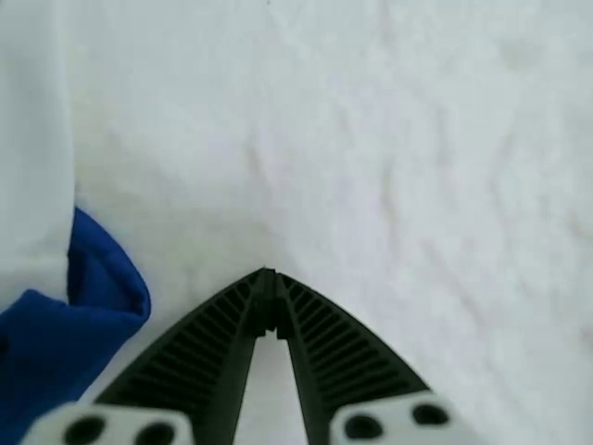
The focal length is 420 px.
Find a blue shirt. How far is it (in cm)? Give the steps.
Pixel: (56, 343)
Endpoints: (11, 305), (100, 371)
Apparent size = √((100 - 11)² + (371 - 305)²) = 111 px
Real size ≈ 3.0 cm
Depth = focal length · real size / apparent size = 420 · 3.0 / 111 = 11.4 cm
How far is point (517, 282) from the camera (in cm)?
12.2
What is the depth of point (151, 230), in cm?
12.2
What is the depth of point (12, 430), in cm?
11.1
